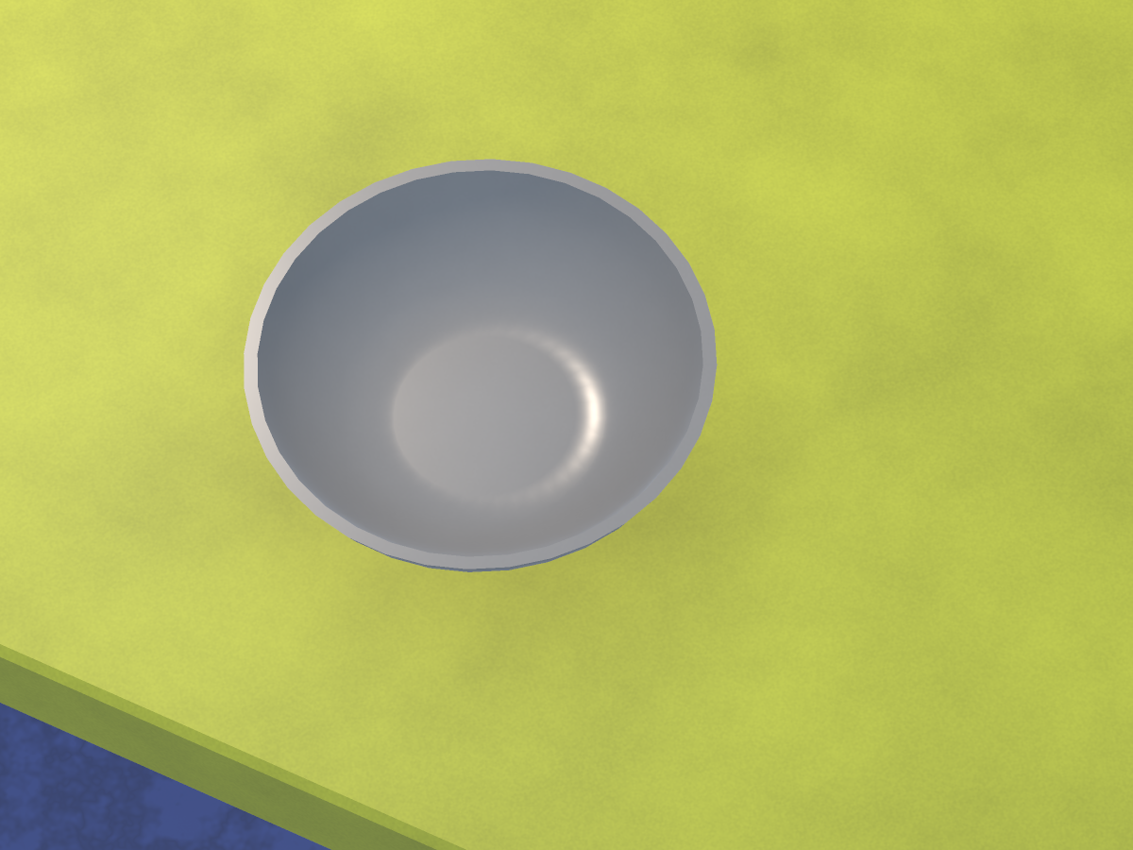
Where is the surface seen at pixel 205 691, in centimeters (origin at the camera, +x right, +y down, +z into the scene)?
(-7.8, 5.8, 105.6)

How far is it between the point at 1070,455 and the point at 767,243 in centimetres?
8.7

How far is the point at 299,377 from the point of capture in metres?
1.077

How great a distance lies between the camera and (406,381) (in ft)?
3.569

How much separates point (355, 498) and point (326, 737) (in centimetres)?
5.4

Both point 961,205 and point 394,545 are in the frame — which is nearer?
point 394,545

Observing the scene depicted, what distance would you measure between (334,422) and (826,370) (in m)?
0.111

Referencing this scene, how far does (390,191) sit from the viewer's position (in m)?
1.084

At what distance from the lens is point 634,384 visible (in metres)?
1.081

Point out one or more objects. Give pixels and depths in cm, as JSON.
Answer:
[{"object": "bowl", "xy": [480, 365], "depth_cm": 108.9}]

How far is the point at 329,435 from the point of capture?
1076 mm

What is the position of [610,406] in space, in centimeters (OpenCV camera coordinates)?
(1.0, -0.4, 108.2)

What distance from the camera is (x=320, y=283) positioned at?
3.552 ft

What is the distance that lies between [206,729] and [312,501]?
0.055 metres

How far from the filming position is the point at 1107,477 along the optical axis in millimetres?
1076

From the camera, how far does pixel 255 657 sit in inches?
41.70
